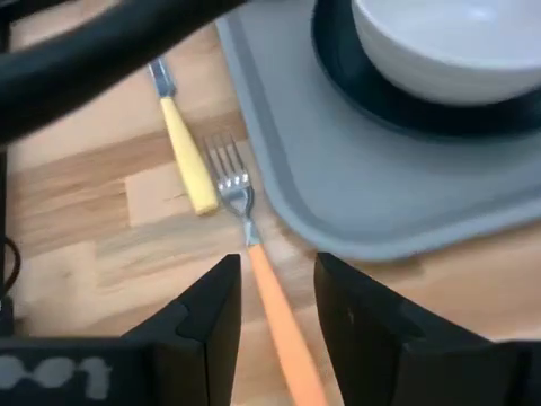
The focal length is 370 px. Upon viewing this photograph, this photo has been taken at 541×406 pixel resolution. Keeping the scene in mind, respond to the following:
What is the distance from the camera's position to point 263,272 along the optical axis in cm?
23.6

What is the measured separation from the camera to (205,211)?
0.26 meters

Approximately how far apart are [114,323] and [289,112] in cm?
20.1

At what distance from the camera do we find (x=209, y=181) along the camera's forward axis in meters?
0.27

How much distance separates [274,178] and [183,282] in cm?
9.6

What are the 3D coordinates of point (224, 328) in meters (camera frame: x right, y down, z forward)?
(-0.009, 0.025, 0.071)

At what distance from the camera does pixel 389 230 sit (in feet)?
0.80

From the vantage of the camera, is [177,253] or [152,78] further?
[152,78]

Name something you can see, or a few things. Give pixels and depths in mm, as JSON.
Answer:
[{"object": "orange-handled fork", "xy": [263, 287], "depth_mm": 233}, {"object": "yellow-handled knife", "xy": [180, 152], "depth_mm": 278}]

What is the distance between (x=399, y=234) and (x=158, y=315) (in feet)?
0.65

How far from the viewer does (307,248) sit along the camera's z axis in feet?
0.82

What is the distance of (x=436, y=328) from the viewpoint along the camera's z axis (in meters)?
0.07

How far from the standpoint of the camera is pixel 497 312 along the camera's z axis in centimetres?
22.3

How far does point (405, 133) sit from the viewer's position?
10.55 inches

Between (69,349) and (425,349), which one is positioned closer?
(69,349)

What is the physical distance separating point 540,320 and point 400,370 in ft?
0.69

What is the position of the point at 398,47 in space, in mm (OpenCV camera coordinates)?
(70, -85, 205)

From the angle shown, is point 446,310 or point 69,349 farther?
point 446,310
